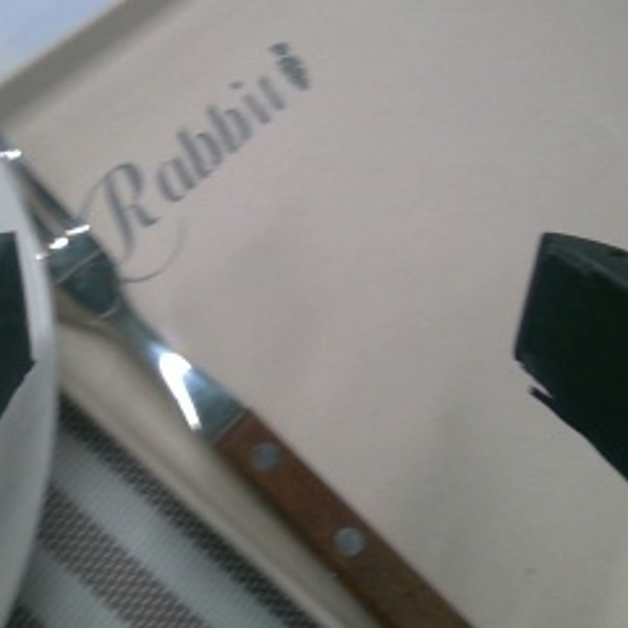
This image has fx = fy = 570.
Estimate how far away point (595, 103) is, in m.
0.20
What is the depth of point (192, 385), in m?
0.14
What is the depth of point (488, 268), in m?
0.17
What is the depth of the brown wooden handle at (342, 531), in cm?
12.7
